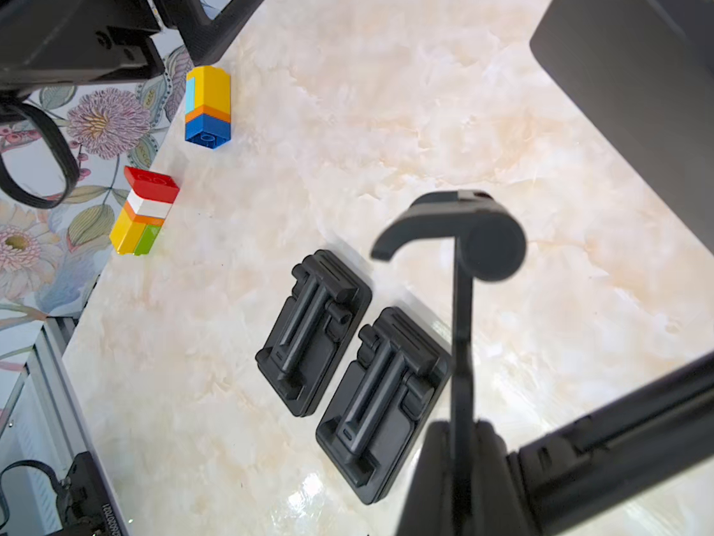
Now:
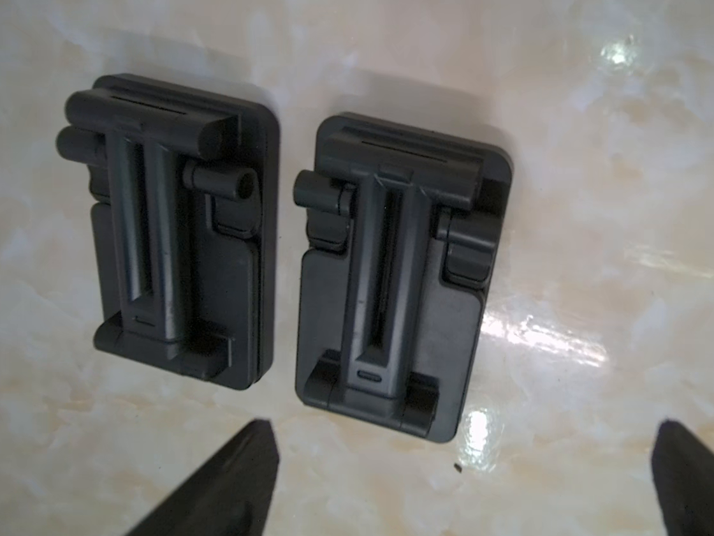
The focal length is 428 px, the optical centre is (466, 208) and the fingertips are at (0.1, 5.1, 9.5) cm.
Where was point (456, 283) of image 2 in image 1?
[404, 411]
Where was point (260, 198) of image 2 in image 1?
[348, 326]
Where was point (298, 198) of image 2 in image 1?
[359, 335]
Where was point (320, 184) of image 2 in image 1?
[370, 333]
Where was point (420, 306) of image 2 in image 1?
[385, 414]
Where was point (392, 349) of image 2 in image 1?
[362, 427]
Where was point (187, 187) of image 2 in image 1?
[325, 309]
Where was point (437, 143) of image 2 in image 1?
[422, 339]
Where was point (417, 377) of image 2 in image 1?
[368, 453]
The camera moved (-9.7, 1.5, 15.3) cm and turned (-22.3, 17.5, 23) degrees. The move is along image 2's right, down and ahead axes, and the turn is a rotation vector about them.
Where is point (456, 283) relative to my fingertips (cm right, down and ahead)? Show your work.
Match in image 1: (404, 411)
Lens distortion: small, but non-square pixels can throw off triangulation
Depth by eye ≈ 14.9 cm
Right of the camera ≈ -0.4 cm
Down from the camera ≈ 2.4 cm
Offset = (right, down, depth) − fingertips = (-0.4, 2.4, 14.9) − (0.1, 5.1, 9.5) = (-0.5, -2.7, 5.4) cm
Between the fingers? no
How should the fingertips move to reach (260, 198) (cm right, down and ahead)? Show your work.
Match in image 1: (348, 326)
Lens distortion: small, but non-square pixels can throw off triangulation
Depth by eye ≈ 15.3 cm
Right of the camera = (x − centre x) × depth / focal length = (260 − 466) × 15.3 / 428 = -7.4 cm
Down from the camera = (y − centre y) × depth / focal length = (198 − 208) × 15.3 / 428 = -0.4 cm
Offset = (right, down, depth) − fingertips = (-7.4, -0.4, 15.3) − (0.1, 5.1, 9.5) = (-7.5, -5.5, 5.8) cm
Between the fingers? no
